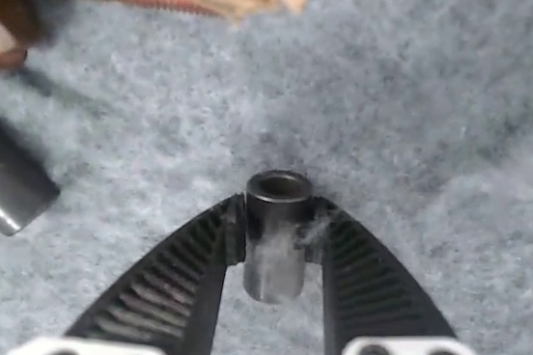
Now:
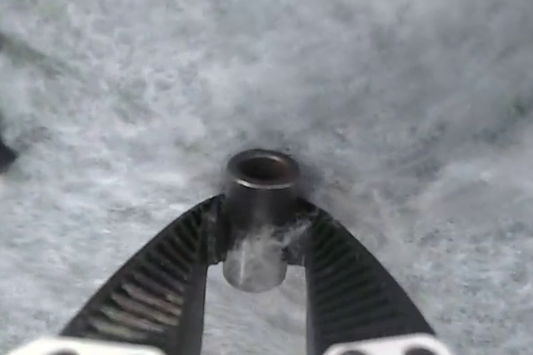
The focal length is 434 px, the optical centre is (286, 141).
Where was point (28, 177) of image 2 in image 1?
[68, 209]
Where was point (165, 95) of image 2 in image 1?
[199, 129]
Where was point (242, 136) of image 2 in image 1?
[267, 163]
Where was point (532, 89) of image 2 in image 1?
[518, 110]
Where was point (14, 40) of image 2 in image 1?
[63, 87]
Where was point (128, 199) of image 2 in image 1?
[162, 226]
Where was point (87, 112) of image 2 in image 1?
[129, 147]
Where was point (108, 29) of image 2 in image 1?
[149, 73]
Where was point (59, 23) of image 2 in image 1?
[105, 70]
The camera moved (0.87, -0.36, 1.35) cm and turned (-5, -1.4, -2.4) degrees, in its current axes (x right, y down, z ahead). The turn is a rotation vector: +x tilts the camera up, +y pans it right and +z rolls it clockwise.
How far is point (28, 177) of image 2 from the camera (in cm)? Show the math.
Match in image 1: (68, 209)
Lens distortion: small
Corrected for the turn = (68, 209) rotated by (5, 1.4, 2.4) degrees = (81, 161)
Disparity in x = 81 - 28 = 53 px
Pixels from centre = 81 - 286 = -205 px
Depth = (focal length * move right - pixels from centre * move ahead) / disparity = (434 * 0.87 - (-205) * 1.35) / 53 = (377.58 - (-276.75)) / 53 = 654.33 / 53 = 12.3 cm
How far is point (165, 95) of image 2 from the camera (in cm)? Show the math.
Match in image 1: (199, 129)
Lens distortion: small
Corrected for the turn = (199, 129) rotated by (5, 1.4, 2.4) degrees = (211, 88)
Disparity in x = 211 - 165 = 46 px
Pixels from centre = 211 - 286 = -75 px
Depth = (focal length * move right - pixels from centre * move ahead) / disparity = (434 * 0.87 - (-75) * 1.35) / 46 = (377.58 - (-101.25)) / 46 = 478.83 / 46 = 10.4 cm
